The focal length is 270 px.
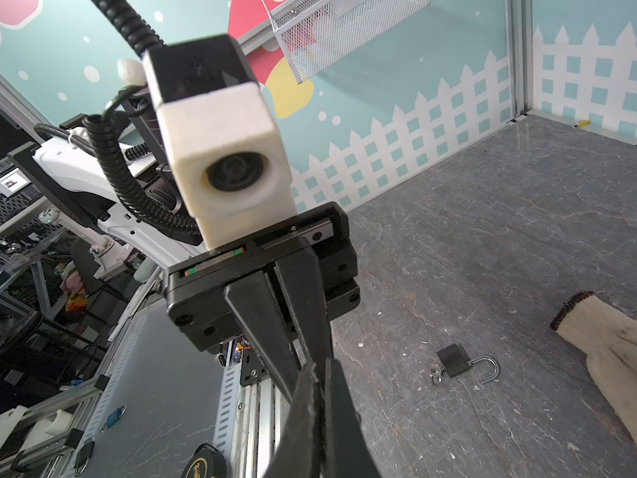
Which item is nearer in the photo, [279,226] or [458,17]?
[279,226]

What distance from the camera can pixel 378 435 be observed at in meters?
0.350

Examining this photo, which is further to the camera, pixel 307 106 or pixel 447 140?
pixel 447 140

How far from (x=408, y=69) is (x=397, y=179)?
0.262m

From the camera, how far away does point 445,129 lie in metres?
0.698

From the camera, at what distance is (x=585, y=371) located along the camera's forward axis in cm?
29.5

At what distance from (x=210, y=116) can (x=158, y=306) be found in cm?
92.8

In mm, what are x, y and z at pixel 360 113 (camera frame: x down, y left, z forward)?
(-291, -105, 649)

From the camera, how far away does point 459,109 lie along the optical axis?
2.208 ft

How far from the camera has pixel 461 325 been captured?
1.273ft

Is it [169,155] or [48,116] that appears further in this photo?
[48,116]

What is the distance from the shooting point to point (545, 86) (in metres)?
0.598

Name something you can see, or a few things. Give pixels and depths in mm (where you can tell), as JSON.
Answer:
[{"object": "small metal ring", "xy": [435, 377]}, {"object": "padlock", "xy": [454, 359], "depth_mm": 355}]

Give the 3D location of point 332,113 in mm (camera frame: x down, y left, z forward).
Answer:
(-287, -35, 642)

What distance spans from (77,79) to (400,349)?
0.779 meters

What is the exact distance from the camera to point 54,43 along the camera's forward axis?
0.506 m

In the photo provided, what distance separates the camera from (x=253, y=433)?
0.430m

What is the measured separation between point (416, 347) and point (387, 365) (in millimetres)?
50
